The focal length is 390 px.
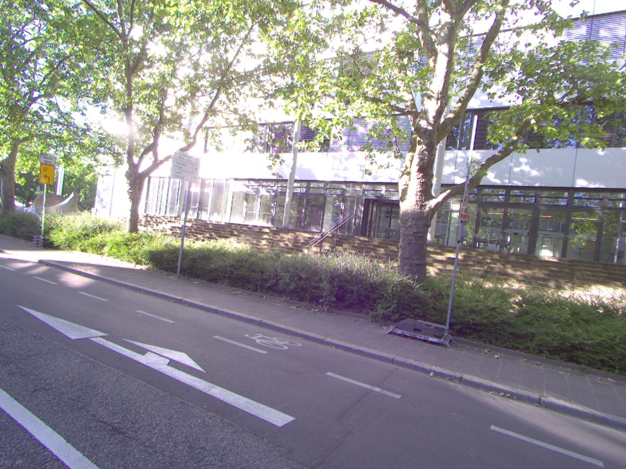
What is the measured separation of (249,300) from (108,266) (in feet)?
18.7

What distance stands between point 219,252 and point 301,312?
4.51 metres

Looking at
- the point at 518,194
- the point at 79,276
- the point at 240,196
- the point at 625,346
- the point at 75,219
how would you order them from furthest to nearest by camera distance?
the point at 240,196 → the point at 518,194 → the point at 75,219 → the point at 79,276 → the point at 625,346

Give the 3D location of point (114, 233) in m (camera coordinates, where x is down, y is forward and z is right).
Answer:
(-0.02, 14.43, -7.61)

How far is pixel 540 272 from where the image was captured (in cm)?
1378

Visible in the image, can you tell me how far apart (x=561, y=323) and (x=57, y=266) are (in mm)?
12782

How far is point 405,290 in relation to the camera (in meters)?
8.34

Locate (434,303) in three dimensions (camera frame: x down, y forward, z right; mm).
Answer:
(1398, 8209, 2532)

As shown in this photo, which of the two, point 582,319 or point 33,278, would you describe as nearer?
point 582,319

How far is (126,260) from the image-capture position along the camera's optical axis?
12.6m

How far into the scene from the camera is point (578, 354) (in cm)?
676

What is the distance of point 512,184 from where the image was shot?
19.0 m

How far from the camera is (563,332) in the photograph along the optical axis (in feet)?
23.4

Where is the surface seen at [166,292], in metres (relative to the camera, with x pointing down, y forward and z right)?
(1.34, 9.01, -3.50)

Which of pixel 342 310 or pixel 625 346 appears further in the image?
pixel 342 310

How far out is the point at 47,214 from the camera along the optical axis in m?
16.8

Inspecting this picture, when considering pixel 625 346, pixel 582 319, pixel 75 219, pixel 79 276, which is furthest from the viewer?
pixel 75 219

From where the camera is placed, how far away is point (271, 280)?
9844mm

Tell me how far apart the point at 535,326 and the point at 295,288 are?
16.5 ft

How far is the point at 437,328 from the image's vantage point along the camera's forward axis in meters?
7.35

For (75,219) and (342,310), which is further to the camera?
(75,219)

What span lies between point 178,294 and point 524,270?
464 inches

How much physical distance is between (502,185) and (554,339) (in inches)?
545
